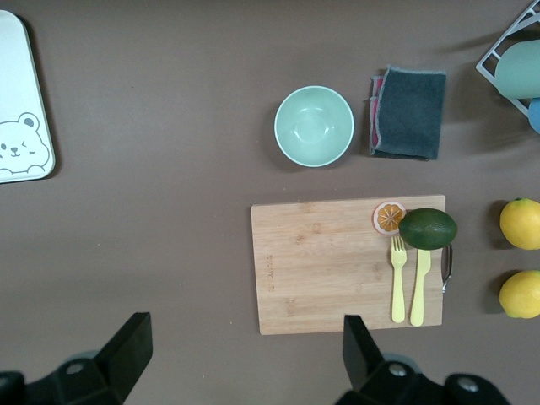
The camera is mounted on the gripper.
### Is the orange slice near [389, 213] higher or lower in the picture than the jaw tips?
higher

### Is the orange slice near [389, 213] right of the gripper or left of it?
right

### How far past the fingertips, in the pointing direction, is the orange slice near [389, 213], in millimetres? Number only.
382

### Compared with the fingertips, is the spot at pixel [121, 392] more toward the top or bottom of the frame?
bottom

